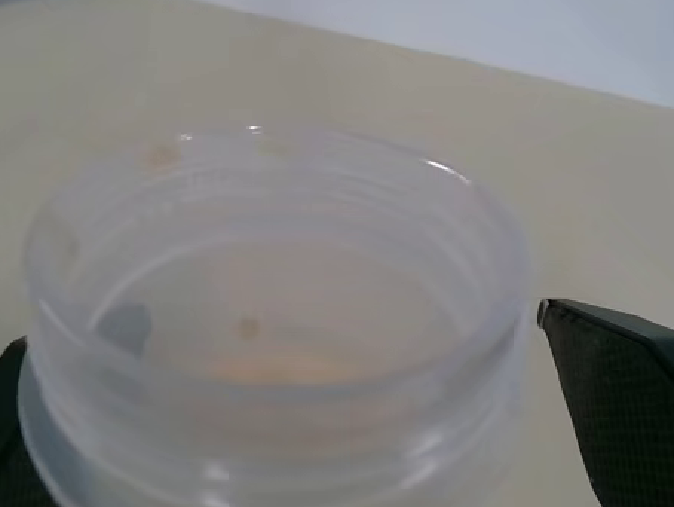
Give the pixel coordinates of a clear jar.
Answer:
[264,409]

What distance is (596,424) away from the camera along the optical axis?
83 millimetres

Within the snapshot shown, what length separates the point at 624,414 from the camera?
0.253 feet

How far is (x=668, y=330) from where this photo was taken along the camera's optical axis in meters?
0.079

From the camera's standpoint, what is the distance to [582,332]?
0.090 m

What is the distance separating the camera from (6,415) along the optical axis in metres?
0.064

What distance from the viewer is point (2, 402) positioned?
0.217 ft

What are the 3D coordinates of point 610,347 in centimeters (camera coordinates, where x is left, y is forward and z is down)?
(-3.8, 8.1, 1.3)

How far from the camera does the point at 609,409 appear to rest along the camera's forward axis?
0.080m

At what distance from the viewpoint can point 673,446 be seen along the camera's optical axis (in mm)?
68
